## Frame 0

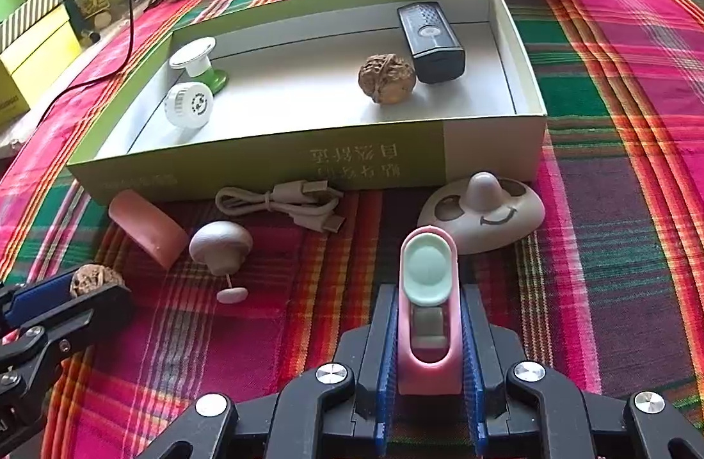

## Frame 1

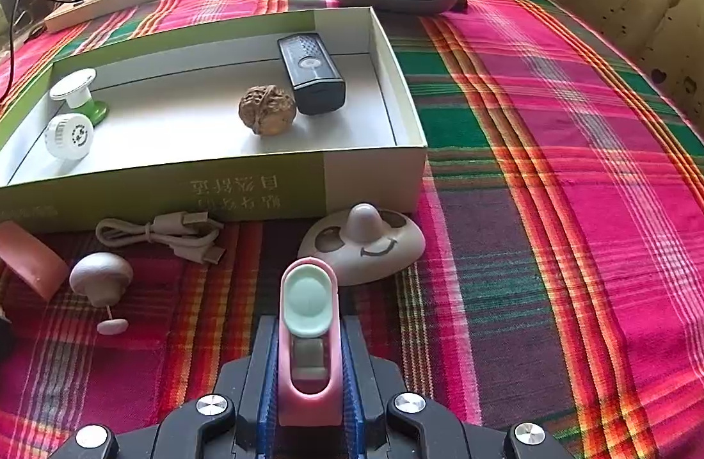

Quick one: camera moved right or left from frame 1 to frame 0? left
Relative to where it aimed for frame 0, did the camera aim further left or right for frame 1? right
